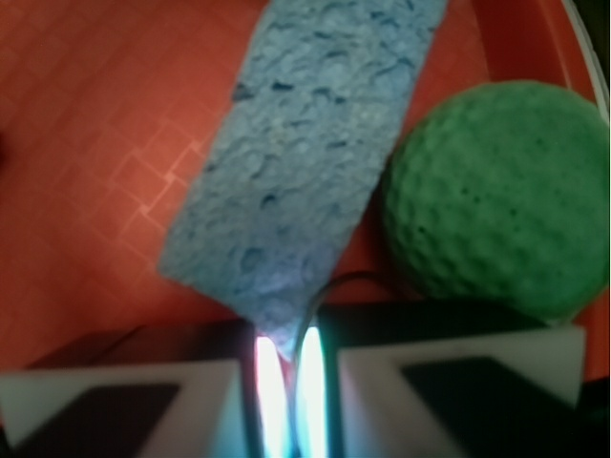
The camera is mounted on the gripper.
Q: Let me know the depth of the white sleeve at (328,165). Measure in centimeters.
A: I'd need a view that shows the white sleeve, and this one doesn't.
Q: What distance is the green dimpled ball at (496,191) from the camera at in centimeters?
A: From the viewpoint of this photo, the green dimpled ball at (496,191) is 4.1 cm away.
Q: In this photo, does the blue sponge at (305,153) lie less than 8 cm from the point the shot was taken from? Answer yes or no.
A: yes
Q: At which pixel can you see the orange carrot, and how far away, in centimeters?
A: I can't find the orange carrot in this picture.
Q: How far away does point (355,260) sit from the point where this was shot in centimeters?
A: Seen from the camera, point (355,260) lies at a depth of 6.9 cm.
